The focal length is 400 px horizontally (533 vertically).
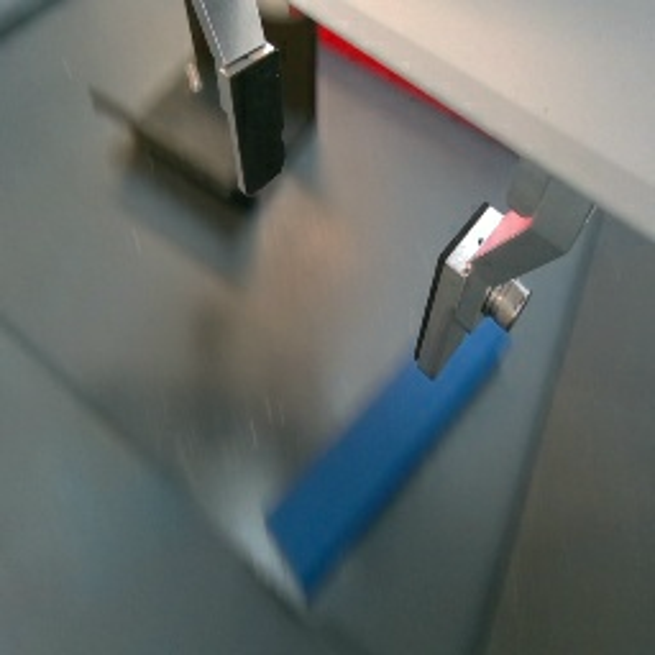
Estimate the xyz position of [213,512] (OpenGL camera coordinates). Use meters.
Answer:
(-0.054, -0.071, -0.202)

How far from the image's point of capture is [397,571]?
0.632 ft

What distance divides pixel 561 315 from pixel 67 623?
0.277 meters

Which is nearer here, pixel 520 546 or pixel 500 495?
pixel 520 546

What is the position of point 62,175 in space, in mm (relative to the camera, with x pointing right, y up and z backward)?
(-191, 85, -293)

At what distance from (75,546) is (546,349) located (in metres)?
0.255

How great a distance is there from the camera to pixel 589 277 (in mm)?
249

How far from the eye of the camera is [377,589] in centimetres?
19.0

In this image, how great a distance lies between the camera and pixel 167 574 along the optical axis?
16.3cm

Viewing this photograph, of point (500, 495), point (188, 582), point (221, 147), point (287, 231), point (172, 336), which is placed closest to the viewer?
point (188, 582)

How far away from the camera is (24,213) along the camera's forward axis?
27.8 cm

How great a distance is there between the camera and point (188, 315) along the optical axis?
248 mm

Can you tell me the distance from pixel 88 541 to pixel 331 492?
0.102m

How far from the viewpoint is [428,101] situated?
1.090ft

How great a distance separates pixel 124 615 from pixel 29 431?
0.089m

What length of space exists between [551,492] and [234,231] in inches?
8.62

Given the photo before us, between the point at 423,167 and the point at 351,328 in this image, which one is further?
the point at 423,167

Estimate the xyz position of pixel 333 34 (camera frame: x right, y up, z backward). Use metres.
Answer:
(0.012, 0.194, -0.350)

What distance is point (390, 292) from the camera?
10.08 inches

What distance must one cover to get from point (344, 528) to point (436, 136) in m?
0.240

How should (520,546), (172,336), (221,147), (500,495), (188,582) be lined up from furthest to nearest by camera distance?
(221,147)
(172,336)
(500,495)
(520,546)
(188,582)

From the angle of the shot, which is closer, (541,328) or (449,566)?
(449,566)

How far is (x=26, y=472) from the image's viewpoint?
17.0cm
